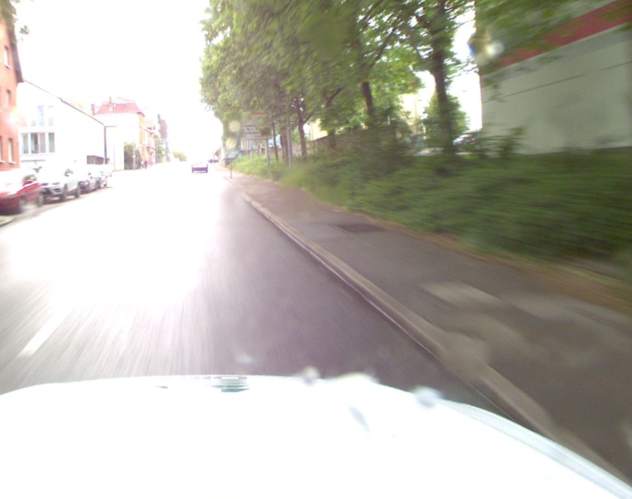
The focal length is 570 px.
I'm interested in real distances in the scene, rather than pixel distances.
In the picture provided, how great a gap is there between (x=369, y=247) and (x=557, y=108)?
16.7m

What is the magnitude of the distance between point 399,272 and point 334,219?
577 centimetres

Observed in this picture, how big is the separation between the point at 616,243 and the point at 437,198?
13.0 ft

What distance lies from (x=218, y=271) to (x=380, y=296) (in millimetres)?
2518

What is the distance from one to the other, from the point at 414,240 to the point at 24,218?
10.4 m

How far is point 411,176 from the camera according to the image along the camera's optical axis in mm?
13374

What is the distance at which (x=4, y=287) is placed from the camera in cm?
666

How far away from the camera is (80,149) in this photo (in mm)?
61519

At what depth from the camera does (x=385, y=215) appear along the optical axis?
12363 mm

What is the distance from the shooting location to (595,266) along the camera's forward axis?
7096mm

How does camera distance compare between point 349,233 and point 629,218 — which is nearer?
point 629,218

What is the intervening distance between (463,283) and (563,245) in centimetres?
163

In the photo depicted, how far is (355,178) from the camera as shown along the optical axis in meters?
16.7

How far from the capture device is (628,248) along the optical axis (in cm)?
714

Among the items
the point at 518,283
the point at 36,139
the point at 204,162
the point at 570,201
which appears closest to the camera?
the point at 518,283

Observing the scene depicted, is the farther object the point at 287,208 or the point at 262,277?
the point at 287,208

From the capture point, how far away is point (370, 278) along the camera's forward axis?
7.18 m

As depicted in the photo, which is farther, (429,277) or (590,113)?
(590,113)

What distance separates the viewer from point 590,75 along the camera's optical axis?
2109 centimetres

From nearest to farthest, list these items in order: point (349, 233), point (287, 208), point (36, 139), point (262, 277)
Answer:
point (262, 277)
point (349, 233)
point (287, 208)
point (36, 139)

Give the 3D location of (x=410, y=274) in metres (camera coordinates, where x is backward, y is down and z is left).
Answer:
(-7.32, 0.25, -1.03)

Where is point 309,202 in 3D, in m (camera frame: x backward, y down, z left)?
(-17.93, -1.45, 0.31)

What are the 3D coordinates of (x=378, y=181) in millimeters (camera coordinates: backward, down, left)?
(-14635, -1693, -1431)
